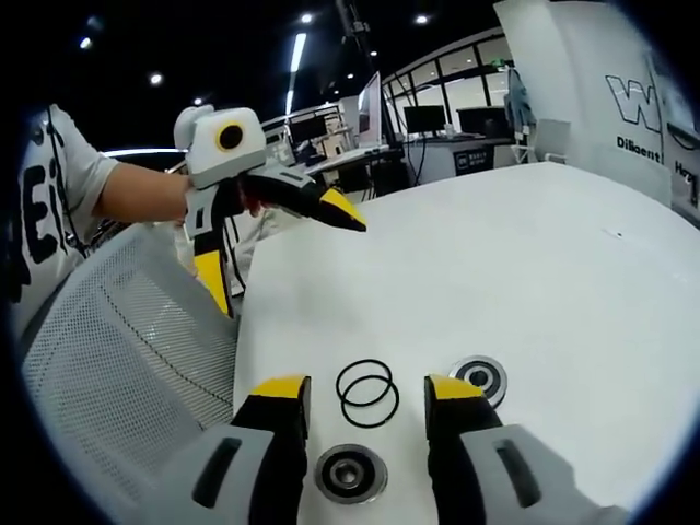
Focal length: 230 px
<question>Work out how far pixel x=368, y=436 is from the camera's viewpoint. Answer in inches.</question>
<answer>5.0 inches</answer>
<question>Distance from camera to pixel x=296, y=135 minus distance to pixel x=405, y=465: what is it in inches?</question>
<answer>102.4 inches</answer>
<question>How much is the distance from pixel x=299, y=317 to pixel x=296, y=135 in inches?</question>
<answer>125.6 inches</answer>
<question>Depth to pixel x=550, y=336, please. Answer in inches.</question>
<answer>5.6 inches</answer>
